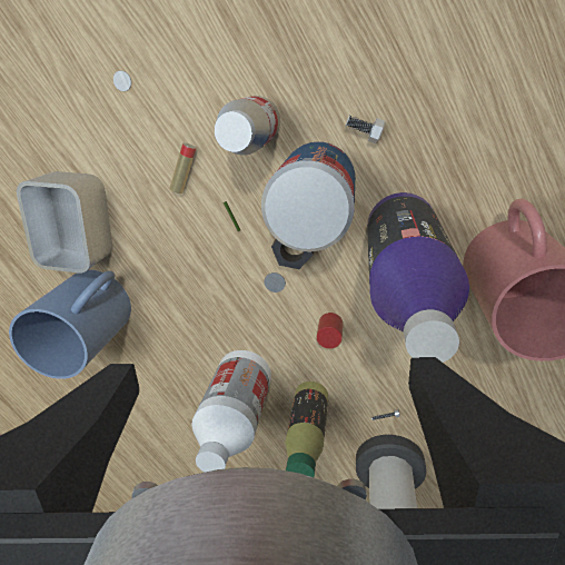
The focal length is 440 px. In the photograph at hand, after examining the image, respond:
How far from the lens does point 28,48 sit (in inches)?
17.13

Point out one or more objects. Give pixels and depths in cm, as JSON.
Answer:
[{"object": "nut", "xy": [289, 257], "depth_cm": 47.5}, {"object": "mug", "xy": [538, 300], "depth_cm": 43.4}, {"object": "battery", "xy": [182, 168], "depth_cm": 44.8}, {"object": "bottle", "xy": [415, 275], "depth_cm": 28.7}, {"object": "can", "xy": [310, 197], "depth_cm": 34.1}, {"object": "bolt", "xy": [367, 127], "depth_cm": 40.3}]

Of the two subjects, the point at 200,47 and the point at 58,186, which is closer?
the point at 200,47

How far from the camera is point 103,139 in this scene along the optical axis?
462 mm

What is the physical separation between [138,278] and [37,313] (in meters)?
0.114

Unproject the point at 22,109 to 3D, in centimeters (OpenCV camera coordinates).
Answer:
(-26.9, -18.0, 46.3)

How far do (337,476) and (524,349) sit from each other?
34.7 centimetres

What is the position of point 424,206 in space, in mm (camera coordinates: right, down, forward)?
(130, -70, 402)

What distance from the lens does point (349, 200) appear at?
1.112ft

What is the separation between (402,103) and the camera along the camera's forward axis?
1.320ft

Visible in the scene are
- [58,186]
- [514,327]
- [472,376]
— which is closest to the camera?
[514,327]

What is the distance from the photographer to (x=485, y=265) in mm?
394

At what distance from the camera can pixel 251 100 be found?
0.369 m

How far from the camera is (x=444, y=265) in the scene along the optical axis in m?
0.292

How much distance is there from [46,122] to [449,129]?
40.7cm

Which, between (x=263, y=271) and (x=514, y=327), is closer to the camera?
(x=514, y=327)

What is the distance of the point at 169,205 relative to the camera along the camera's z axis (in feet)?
1.582

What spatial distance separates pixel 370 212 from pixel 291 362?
210 millimetres
